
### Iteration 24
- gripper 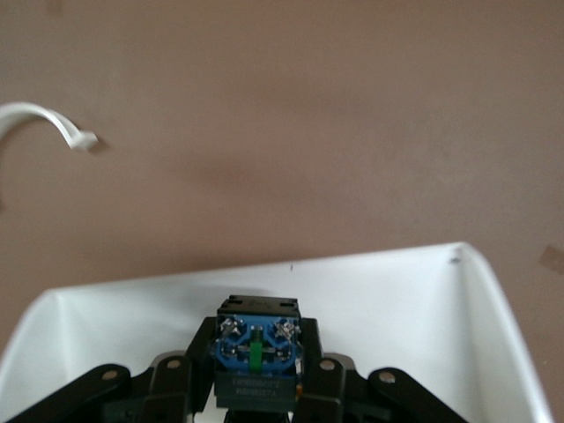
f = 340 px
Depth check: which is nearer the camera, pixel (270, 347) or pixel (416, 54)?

Pixel (270, 347).


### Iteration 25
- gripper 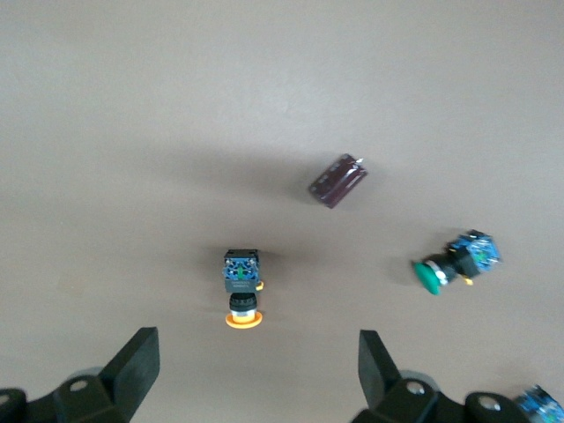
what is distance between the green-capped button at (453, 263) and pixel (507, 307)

Around 10.2 centimetres.

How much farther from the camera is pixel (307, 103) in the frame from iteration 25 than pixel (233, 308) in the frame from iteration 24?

19.5 centimetres.

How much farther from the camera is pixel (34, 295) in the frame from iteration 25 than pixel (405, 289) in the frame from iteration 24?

16.4 centimetres.

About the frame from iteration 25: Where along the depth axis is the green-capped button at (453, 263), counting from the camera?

Around 35.1 centimetres.

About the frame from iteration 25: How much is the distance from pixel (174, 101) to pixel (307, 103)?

Around 13.2 centimetres.

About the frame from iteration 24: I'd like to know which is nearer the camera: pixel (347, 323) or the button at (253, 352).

The button at (253, 352).

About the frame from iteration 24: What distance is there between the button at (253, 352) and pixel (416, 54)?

Around 39.7 centimetres.

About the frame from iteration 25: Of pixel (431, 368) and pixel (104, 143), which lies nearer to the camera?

Pixel (104, 143).

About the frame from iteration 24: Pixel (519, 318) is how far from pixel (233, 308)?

Around 38.4 centimetres.

